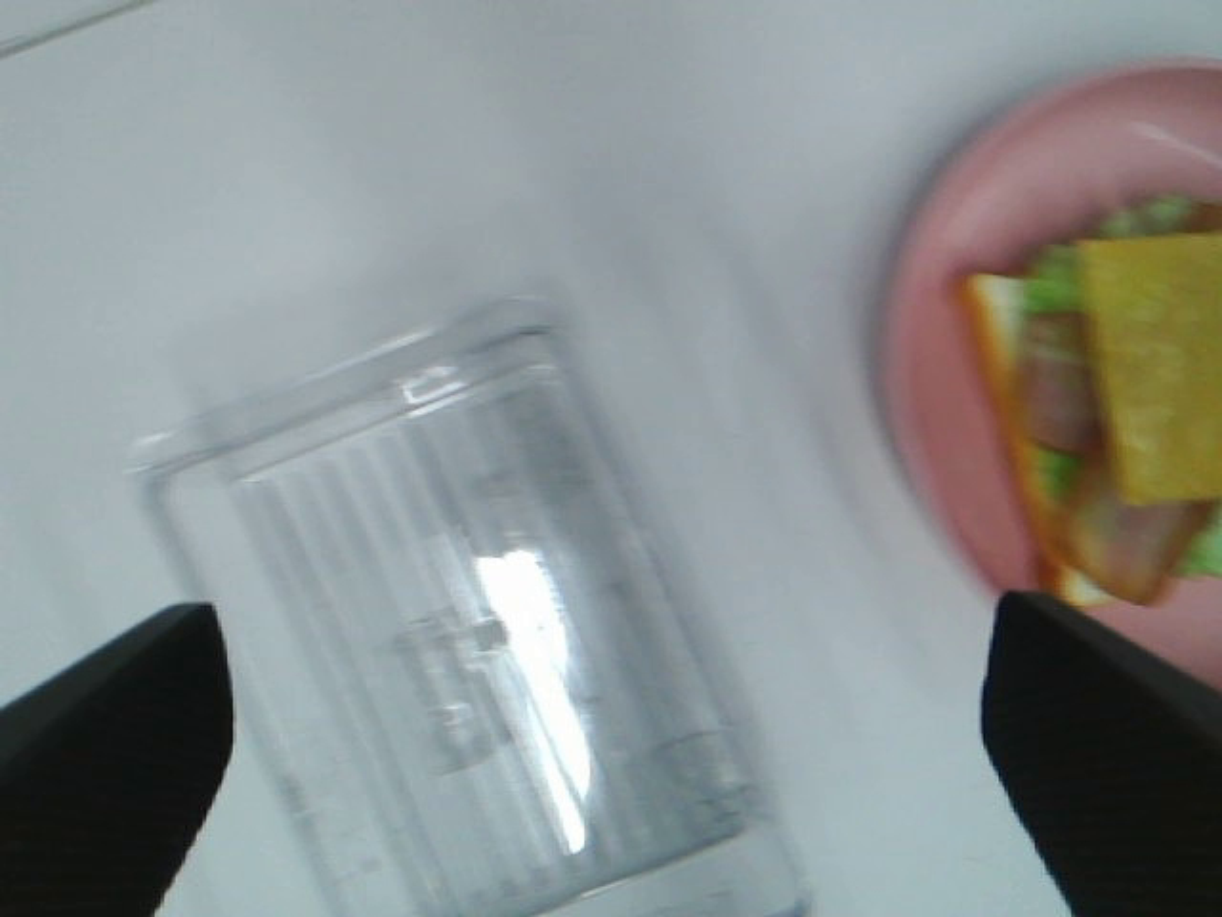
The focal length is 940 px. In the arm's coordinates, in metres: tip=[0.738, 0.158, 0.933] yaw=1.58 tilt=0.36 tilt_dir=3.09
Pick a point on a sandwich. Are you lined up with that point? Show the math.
Sandwich: pixel (1096, 342)
Where the gripper would land: (582, 505)
Gap right in the picture ≈ 0.157 m
Gap up in the picture ≈ 0.056 m
Picture right, in the arm's axes = (cos(yaw), sin(yaw)) = (cos(1.58), sin(1.58)) = (-0.009, 1.000)
Picture up, in the arm's axes = (-sin(yaw), cos(yaw)) = (-1.000, -0.009)
Move = gap right × picture right + gap up × picture up = 0.157 × (-0.009, 1.000) + 0.056 × (-1.000, -0.009) = (-0.057, 0.156) m
Goal = tip + move = (0.738, 0.158) + (-0.057, 0.156) = (0.681, 0.314) m
Length of the move = √((-0.057)² + 0.156²) = 0.166 m
Lined up (within 0.02 m)? 0.166 ≥ 0.02, so no
